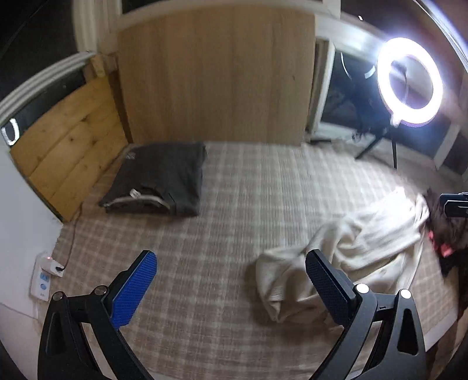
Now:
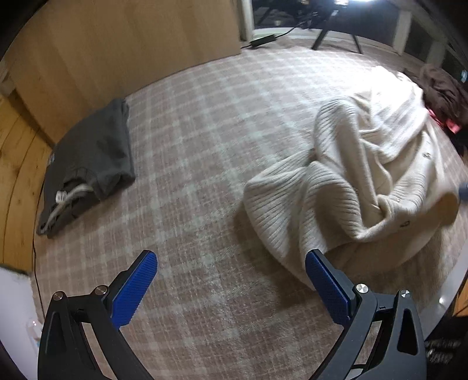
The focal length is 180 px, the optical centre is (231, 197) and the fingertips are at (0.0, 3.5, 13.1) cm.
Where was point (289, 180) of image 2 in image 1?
[284, 259]
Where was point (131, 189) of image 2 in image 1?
[193, 220]
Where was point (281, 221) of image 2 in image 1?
[270, 278]
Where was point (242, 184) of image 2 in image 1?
[260, 250]
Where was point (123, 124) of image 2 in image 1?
[200, 169]
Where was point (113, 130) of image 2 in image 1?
[193, 172]
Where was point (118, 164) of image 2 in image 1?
[193, 202]
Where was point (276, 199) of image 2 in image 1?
[273, 266]
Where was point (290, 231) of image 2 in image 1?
[272, 285]
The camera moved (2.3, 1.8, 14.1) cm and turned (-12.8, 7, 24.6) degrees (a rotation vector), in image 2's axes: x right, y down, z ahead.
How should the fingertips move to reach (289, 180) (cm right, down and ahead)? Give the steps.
Same point in image 1: (284, 259)
Lens distortion: too large to triangulate
Depth by eye ≈ 15.7 cm
Right of the camera = (x − centre x) × depth ÷ focal length = (289 − 231) × 15.7 ÷ 180 = 5.1 cm
Down from the camera = (y − centre y) × depth ÷ focal length = (180 − 197) × 15.7 ÷ 180 = -1.5 cm
From the fingertips = (right, down, depth) − fingertips = (5.1, -1.5, 15.7) − (0.0, 3.5, 13.1) = (5.1, -5.0, 2.6) cm
Between the fingers? no
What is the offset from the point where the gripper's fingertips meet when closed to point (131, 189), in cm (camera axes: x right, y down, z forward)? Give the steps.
Same point in image 1: (193, 220)
Lens distortion: too large to triangulate
Depth by eye ≈ 21.2 cm
Right of the camera ≈ -13.2 cm
Down from the camera ≈ -1.0 cm
From the fingertips = (right, down, depth) − fingertips = (-13.2, -1.0, 21.2) − (0.0, 3.5, 13.1) = (-13.2, -4.5, 8.1) cm
Between the fingers? no
